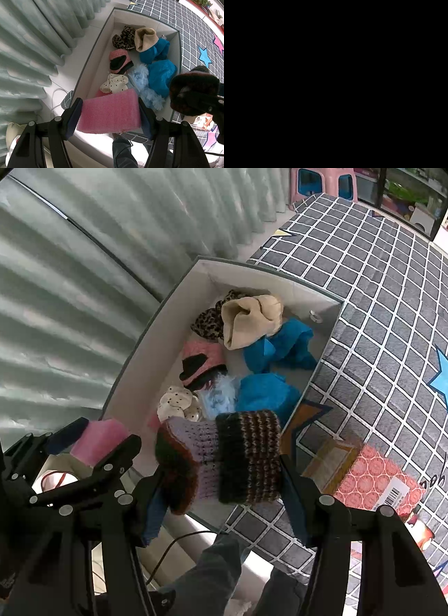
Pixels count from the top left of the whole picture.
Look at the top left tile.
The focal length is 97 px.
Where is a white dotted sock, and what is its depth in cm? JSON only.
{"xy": [114, 84], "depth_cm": 19.2}
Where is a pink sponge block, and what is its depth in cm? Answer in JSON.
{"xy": [109, 114], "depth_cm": 9.0}
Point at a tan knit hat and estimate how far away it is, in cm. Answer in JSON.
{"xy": [144, 39], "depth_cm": 20.6}
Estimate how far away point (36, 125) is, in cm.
6.1
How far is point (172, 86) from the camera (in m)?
0.093
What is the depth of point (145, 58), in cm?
24.9
